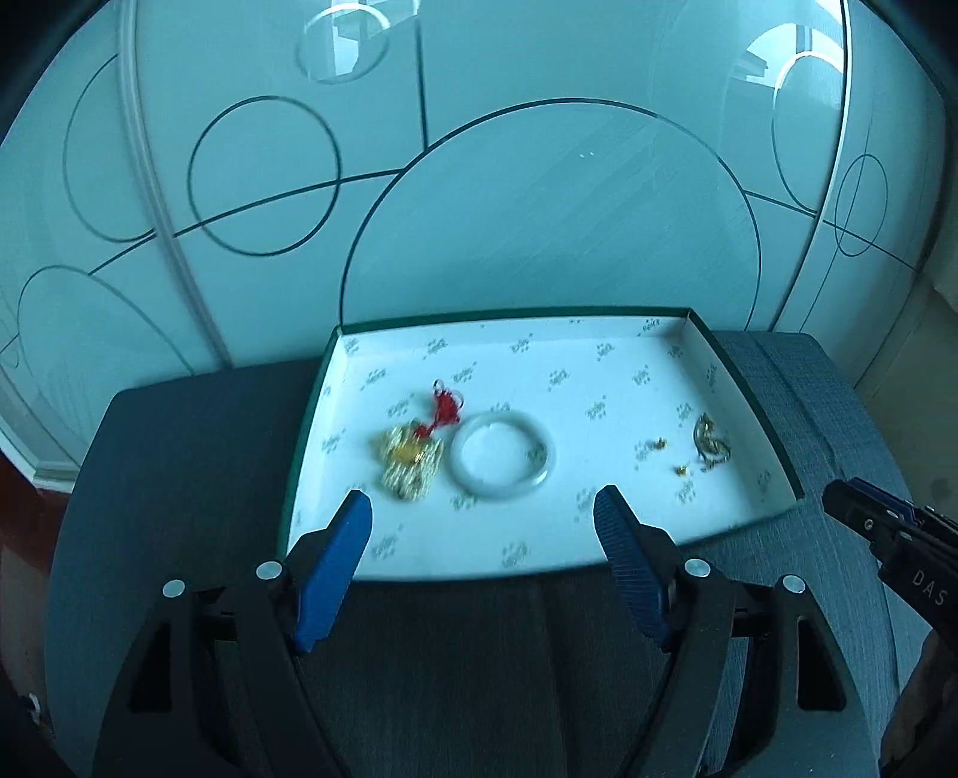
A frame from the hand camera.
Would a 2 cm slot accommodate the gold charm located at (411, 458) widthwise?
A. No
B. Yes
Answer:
A. No
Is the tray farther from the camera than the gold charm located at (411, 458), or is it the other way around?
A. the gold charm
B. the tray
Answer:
B. the tray
